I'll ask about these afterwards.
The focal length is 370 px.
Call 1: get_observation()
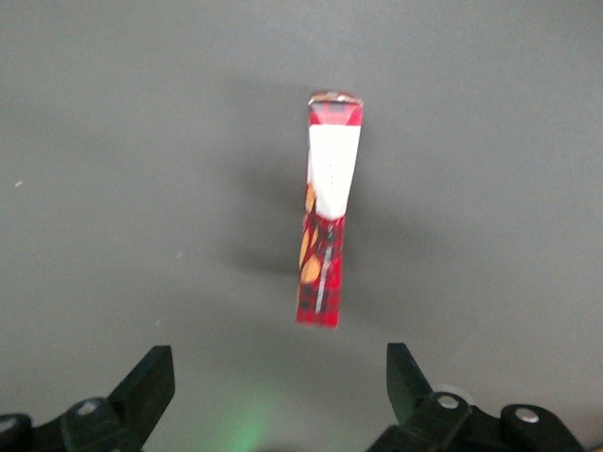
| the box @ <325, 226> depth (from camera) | 32.1 cm |
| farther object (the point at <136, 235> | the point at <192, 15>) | the point at <136, 235> |
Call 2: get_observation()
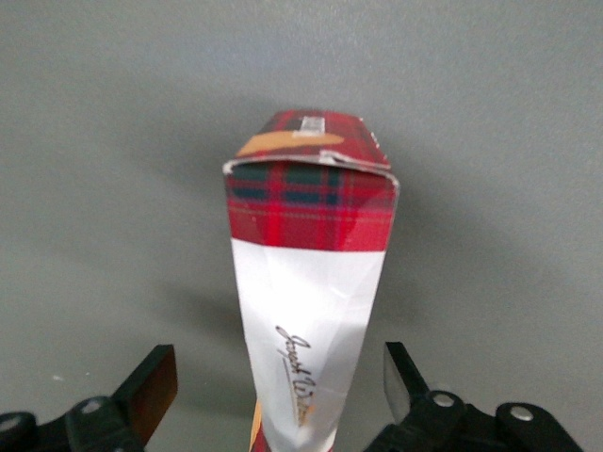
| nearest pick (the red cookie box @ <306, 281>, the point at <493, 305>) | the red cookie box @ <306, 281> |
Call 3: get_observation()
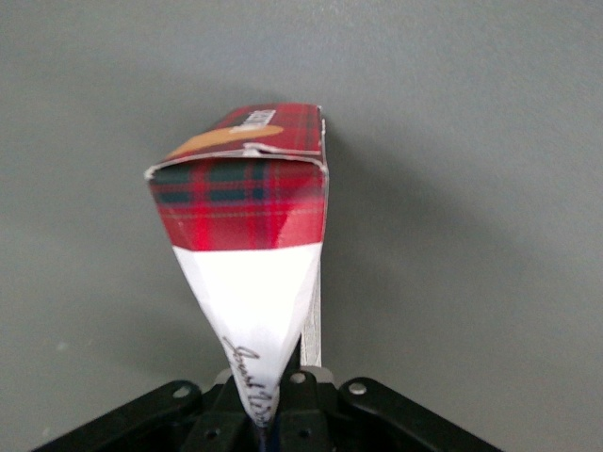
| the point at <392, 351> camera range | 24.6 cm |
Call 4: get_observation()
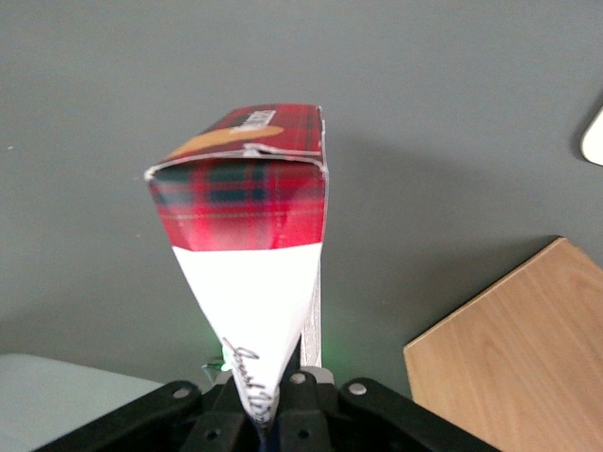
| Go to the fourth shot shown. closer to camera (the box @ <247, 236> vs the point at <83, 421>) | the box @ <247, 236> |
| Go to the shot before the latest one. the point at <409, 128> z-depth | 18.4 cm |
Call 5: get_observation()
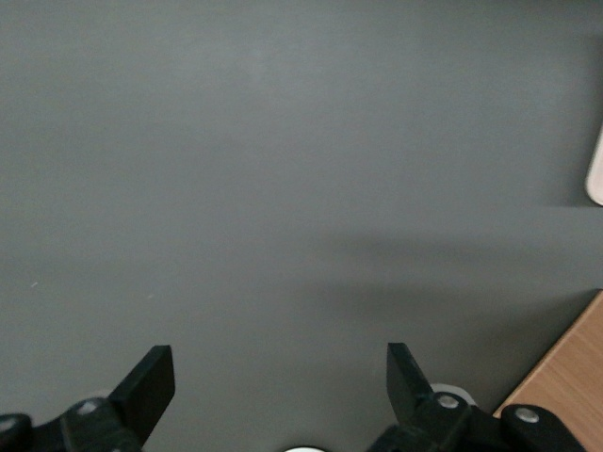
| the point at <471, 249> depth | 53.8 cm |
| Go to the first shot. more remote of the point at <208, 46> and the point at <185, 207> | the point at <185, 207> |
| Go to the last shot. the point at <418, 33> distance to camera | 47.1 cm |
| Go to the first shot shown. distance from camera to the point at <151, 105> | 38.6 cm |
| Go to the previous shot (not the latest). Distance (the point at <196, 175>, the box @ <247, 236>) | 1.7 cm |
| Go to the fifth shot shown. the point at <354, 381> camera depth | 61.0 cm |
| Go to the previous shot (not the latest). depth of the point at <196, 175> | 7.7 cm |
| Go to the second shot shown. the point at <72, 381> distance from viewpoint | 26.4 cm |
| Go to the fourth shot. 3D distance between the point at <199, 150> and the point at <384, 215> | 53.8 cm |
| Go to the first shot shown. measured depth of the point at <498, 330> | 46.6 cm |
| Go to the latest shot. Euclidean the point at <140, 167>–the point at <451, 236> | 47.3 cm |
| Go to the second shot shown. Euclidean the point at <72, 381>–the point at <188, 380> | 8.9 cm |
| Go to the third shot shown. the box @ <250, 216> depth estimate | 8.2 cm |
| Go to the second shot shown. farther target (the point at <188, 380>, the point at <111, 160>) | the point at <188, 380> |
